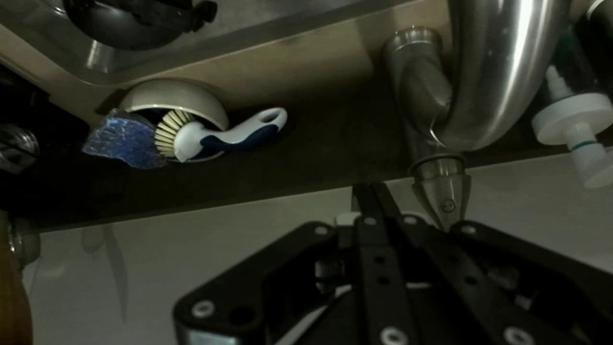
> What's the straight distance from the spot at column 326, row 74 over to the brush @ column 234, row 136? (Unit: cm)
12.8 centimetres.
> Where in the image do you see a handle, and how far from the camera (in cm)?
column 443, row 191, 28.5 centimetres
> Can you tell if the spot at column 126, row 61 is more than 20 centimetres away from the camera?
Yes.
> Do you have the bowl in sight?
Yes.
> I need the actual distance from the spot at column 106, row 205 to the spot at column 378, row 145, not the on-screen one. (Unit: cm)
40.9 centimetres.
